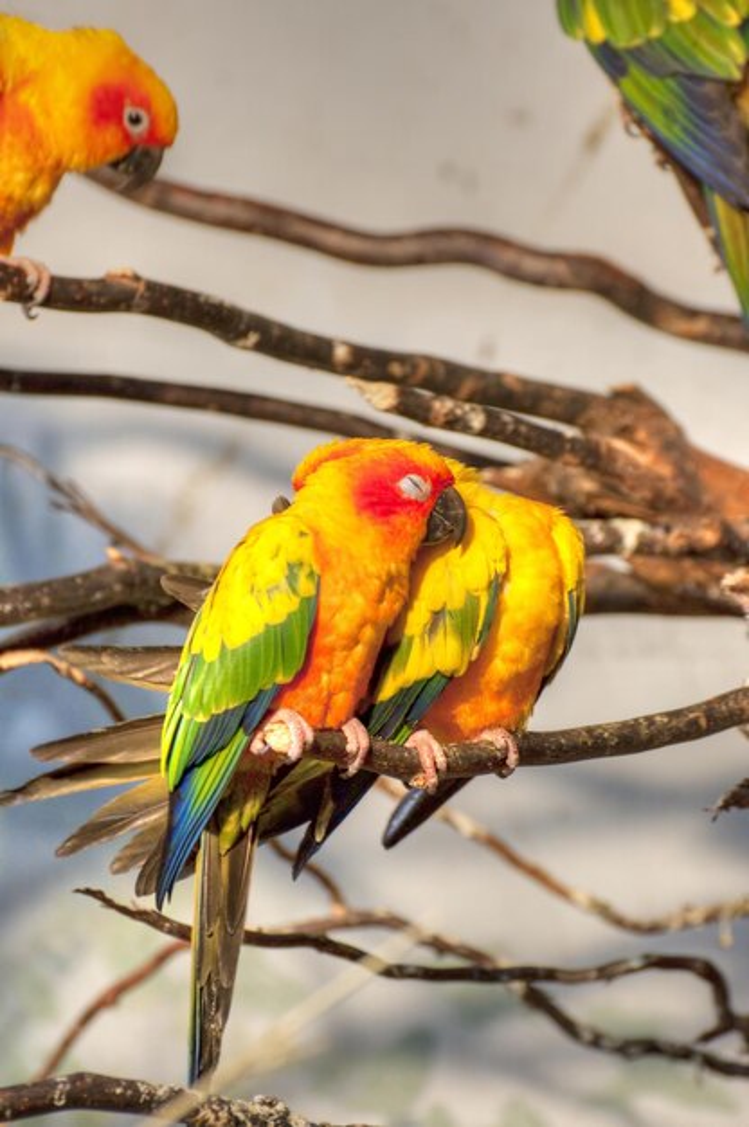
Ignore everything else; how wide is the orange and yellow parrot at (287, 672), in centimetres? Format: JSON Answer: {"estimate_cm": 7.7}
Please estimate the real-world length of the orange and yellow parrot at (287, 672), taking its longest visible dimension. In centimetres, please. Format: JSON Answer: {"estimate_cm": 28.0}
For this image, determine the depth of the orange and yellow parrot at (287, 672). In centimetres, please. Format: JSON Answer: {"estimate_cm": 102.2}
